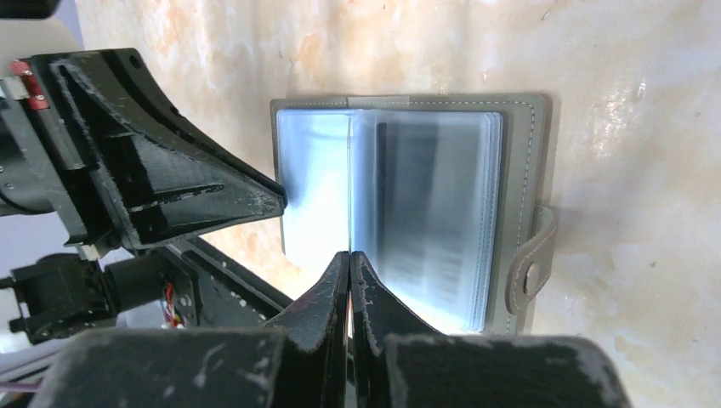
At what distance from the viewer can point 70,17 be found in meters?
0.555

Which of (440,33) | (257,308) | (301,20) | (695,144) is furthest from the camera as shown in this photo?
(257,308)

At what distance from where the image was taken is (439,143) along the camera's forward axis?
0.505 feet

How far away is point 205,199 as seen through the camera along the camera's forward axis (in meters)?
0.205

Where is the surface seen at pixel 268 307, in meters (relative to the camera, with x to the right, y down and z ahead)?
(-0.083, 0.090, 0.327)

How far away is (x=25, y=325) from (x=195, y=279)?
0.154 metres

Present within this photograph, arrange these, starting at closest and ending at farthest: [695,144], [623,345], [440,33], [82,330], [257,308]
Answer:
[695,144] → [623,345] → [440,33] → [257,308] → [82,330]

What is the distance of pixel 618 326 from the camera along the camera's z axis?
0.132 meters

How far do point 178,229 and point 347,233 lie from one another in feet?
0.319

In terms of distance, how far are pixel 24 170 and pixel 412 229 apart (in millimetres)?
192

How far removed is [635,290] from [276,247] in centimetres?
22.7

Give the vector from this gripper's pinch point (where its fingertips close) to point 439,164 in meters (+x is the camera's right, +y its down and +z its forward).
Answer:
(0.037, -0.038, 0.007)

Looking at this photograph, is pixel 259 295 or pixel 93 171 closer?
pixel 93 171

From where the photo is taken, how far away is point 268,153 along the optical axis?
268 mm

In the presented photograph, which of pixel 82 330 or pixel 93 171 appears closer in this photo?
pixel 93 171

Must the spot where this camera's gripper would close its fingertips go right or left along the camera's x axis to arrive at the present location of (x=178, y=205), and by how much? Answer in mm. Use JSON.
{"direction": "left", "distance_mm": 98}

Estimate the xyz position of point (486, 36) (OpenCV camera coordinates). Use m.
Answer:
(0.049, -0.067, 0.143)

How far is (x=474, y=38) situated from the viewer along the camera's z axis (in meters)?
0.146

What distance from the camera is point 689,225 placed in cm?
11.3

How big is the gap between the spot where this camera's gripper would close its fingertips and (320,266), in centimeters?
7.5

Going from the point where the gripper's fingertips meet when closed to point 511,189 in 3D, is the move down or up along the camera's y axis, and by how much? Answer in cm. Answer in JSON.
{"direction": "up", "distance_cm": 2.7}

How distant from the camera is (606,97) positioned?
12.1 cm

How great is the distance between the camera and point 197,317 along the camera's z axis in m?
0.427

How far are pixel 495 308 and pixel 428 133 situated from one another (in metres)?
0.080

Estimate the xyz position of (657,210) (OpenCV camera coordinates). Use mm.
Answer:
(96, 1, 117)

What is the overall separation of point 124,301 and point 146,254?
64 millimetres
